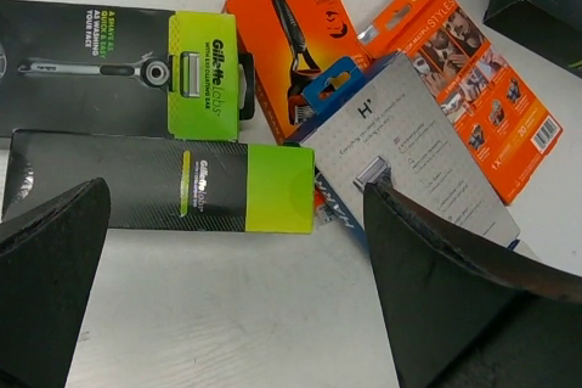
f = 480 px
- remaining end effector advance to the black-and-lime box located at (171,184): 7.4 centimeters
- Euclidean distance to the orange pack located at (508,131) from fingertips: 36.0 centimeters
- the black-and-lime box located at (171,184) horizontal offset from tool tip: left by 4.4 centimeters
